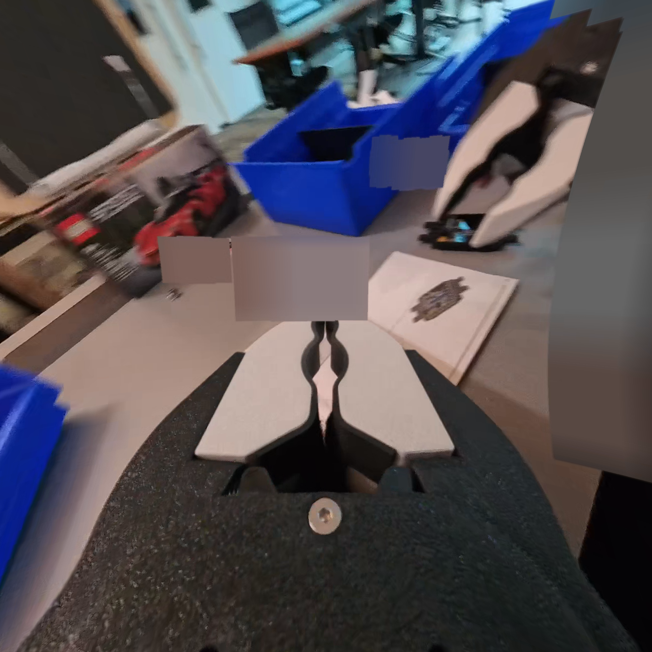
> Give me the range from the camera to the point at [270, 95]. (in cm)
243.8
> depth from camera for the point at [504, 212]
(in cm)
17.2
> Distance from camera: which is greater, the point at [381, 246] or the point at [103, 273]?
point at [103, 273]
> I need to know which is nearer the camera, the point at [562, 102] or the point at [97, 197].
point at [562, 102]
